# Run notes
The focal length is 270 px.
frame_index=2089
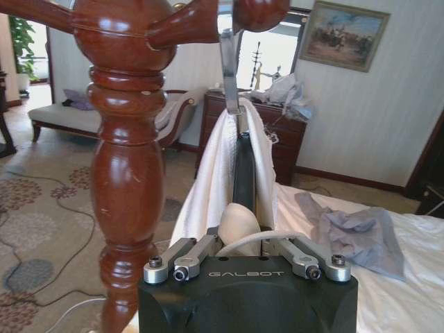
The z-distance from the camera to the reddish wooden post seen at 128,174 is 0.3 meters.
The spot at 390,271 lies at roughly 1.1 meters from the camera.
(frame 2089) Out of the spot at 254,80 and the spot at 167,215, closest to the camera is the spot at 167,215.
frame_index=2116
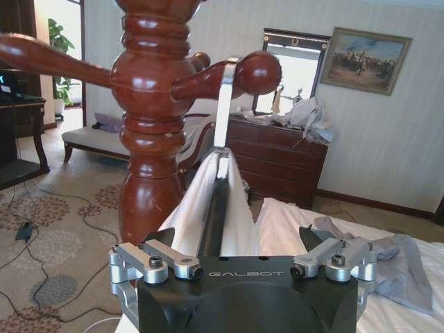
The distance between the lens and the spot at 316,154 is 2.9 meters.
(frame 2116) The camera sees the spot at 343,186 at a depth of 3.4 meters.
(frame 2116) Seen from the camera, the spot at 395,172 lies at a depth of 3.2 meters.
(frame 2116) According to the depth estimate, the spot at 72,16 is 4.3 meters from the camera.
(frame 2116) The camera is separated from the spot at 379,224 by 3.0 meters.
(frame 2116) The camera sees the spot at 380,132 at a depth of 3.1 meters.
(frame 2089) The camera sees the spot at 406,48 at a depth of 2.9 meters.
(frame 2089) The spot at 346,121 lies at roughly 3.2 meters from the camera.
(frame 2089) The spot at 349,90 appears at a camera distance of 3.1 meters.
